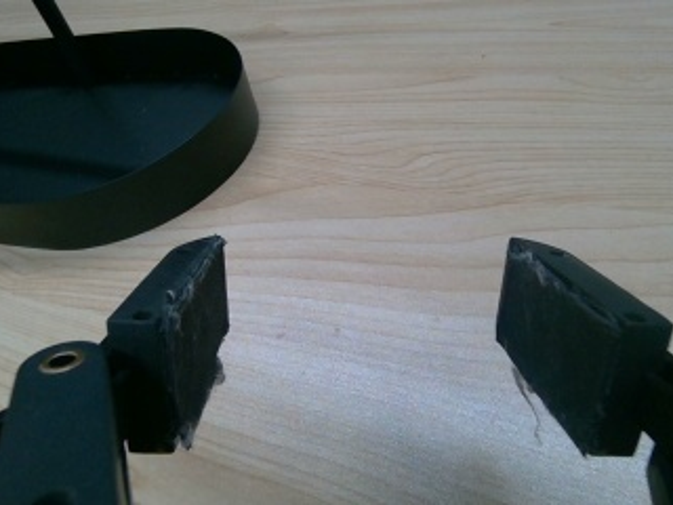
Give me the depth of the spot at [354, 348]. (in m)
0.151 meters.
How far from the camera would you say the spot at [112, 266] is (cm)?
19.3 centimeters.
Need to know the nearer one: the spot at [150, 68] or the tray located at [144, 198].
The tray located at [144, 198].
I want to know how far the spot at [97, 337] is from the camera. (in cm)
16.9 centimeters.
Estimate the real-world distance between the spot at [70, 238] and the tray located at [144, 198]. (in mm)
39 millimeters.
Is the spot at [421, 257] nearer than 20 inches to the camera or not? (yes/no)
Yes.
